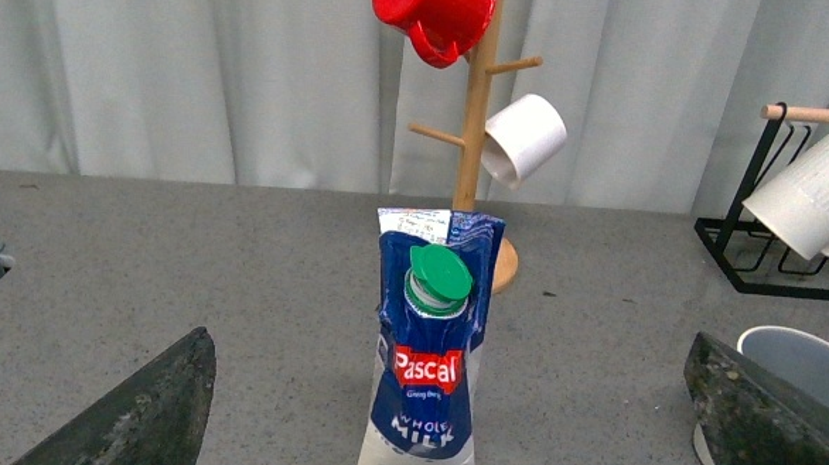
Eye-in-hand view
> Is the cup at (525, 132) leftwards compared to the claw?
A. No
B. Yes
A
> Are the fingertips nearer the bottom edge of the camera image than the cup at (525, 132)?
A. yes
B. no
A
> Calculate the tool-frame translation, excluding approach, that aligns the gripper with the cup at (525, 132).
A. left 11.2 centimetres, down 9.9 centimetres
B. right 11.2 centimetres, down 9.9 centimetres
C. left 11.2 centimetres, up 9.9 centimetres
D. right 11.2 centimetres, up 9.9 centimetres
B
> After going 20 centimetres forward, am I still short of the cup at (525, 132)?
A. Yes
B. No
A
